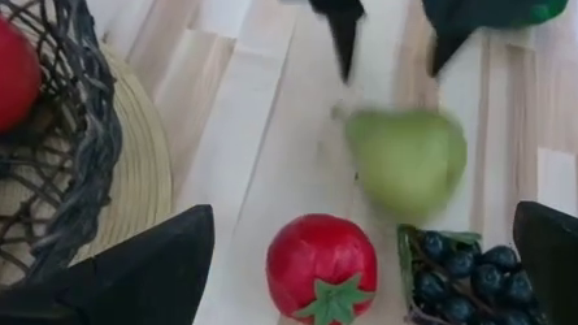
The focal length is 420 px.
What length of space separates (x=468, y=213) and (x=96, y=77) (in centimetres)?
25.8

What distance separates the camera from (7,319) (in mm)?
51

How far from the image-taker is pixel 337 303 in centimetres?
23.0

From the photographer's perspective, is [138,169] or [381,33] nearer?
[138,169]

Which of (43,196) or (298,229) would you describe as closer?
(298,229)

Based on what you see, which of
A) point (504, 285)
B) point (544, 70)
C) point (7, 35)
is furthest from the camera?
point (544, 70)

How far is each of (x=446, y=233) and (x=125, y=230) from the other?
21.3cm

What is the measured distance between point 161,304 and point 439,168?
19.9 centimetres

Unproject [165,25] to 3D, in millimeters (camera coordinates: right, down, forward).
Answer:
(-103, -116, 361)

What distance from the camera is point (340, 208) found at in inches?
11.98

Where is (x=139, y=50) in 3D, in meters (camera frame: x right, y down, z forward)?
(-0.120, -0.092, 0.350)

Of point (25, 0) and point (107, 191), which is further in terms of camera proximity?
point (25, 0)

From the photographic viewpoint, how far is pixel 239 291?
0.28 m

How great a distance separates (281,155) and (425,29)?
0.597 ft

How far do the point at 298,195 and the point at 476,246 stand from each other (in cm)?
12.6

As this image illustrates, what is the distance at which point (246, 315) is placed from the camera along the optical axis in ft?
0.90

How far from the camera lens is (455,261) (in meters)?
0.25

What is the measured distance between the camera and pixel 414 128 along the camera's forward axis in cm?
25.2

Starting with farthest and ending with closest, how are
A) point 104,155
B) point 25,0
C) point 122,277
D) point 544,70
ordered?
point 544,70
point 25,0
point 104,155
point 122,277

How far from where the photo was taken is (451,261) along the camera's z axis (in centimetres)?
25.0

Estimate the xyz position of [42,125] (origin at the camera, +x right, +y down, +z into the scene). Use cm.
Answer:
(-17.5, -2.7, 31.5)

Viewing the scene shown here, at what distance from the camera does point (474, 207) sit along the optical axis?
0.31m

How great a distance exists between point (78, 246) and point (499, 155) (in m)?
0.30
